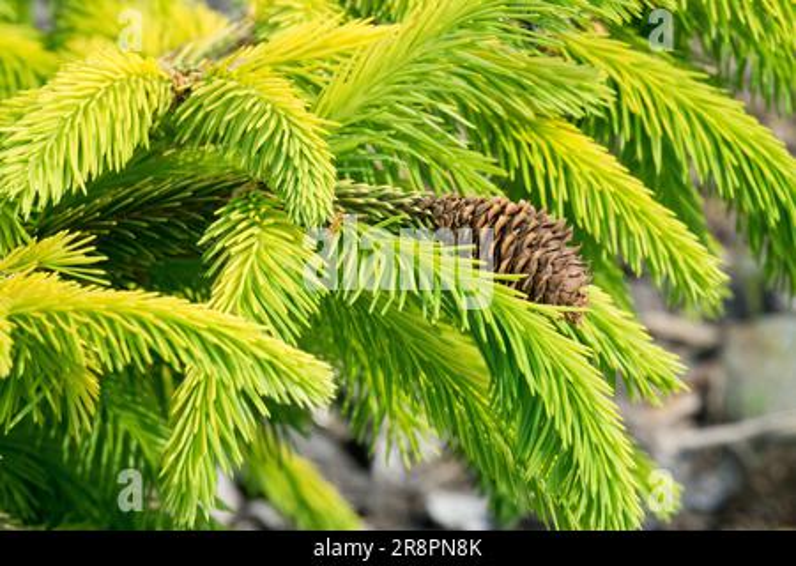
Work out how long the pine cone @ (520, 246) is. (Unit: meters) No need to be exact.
0.06
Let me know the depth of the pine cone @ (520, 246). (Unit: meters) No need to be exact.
0.60
